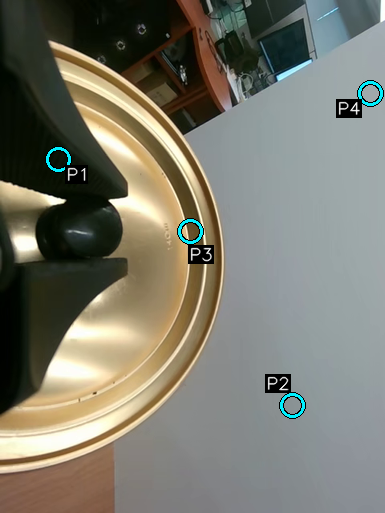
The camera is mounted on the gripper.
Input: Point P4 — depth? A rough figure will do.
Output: In camera coordinates, point P4 has a depth of 17 in.
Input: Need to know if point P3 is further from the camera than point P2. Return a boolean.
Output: False
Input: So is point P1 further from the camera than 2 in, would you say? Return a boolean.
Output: True
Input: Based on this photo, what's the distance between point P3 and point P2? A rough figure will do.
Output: Taking depth into account, point P3 and point P2 are 13 in apart.
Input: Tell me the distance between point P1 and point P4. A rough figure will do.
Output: The distance of point P1 from point P4 is about 19 in.
